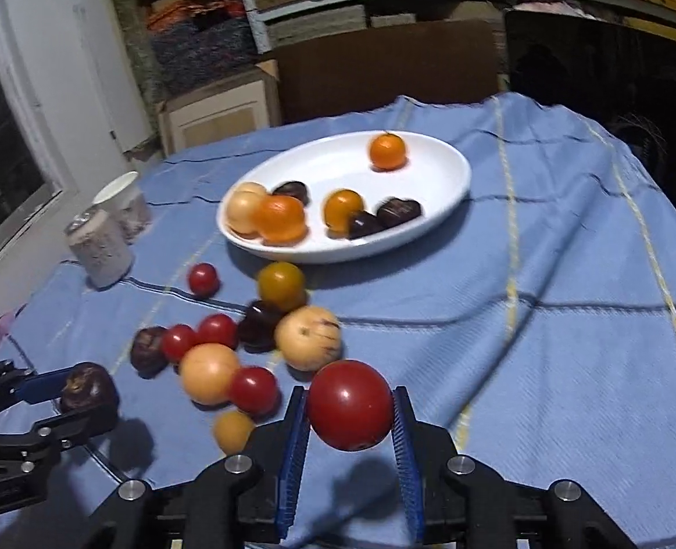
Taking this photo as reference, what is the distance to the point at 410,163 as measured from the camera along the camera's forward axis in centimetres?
39.6

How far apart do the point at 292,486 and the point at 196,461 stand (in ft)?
0.507

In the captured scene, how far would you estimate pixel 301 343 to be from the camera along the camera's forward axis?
209 mm

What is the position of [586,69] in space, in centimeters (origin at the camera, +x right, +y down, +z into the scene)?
(93.0, -82.1, 95.8)

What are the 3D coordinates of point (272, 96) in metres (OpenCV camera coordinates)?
(-0.257, -0.701, 1.268)

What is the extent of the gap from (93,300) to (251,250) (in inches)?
9.73

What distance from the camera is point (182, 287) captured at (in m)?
0.328

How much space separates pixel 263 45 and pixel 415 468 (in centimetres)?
155.3

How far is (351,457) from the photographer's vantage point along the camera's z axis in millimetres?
172

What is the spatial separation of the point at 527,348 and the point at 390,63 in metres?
1.232

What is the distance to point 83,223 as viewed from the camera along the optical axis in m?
0.332

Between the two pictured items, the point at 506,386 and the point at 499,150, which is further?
the point at 499,150

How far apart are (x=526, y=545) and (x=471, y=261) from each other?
0.207 meters

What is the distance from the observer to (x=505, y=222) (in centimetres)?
29.3

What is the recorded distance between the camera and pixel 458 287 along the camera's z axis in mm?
248

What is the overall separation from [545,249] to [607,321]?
6.9 centimetres

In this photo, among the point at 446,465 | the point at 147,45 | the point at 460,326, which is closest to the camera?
the point at 446,465

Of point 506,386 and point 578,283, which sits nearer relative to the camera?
point 506,386

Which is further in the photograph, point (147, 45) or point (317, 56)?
point (147, 45)

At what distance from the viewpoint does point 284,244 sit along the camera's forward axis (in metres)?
0.318

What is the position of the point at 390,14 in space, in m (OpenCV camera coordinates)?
(0.182, -0.984, 1.072)

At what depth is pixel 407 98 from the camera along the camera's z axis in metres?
0.578

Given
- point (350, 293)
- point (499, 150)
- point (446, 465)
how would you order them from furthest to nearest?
point (499, 150)
point (350, 293)
point (446, 465)
